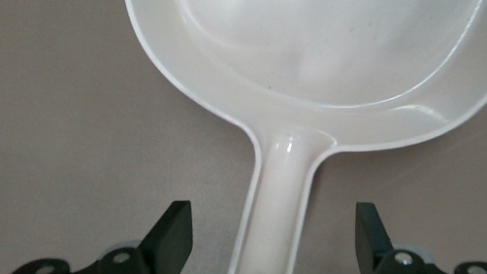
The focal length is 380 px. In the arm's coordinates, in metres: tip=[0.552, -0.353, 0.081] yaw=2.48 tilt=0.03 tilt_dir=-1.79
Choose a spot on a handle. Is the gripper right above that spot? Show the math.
Handle: at (272, 221)
Where the gripper would land: (276, 206)
Offset right in the image: about -0.003 m
Offset up in the image: about -0.007 m
Image right, in the arm's axes = (cos(yaw), sin(yaw)) = (cos(2.48), sin(2.48)) = (-0.789, 0.614)
Image up, in the arm's axes = (-sin(yaw), cos(yaw)) = (-0.614, -0.789)
Move = offset right * image right + offset up * image up = -0.003 * (-0.789, 0.614) + (-0.007) * (-0.614, -0.789) = (0.007, 0.004) m
Goal = tip + move = (0.552, -0.353) + (0.007, 0.004) = (0.559, -0.349) m
Length of the move = sqrt(0.007^2 + 0.004^2) = 0.008 m
Lined up (within 0.02 m)? 0.008 < 0.02, so yes
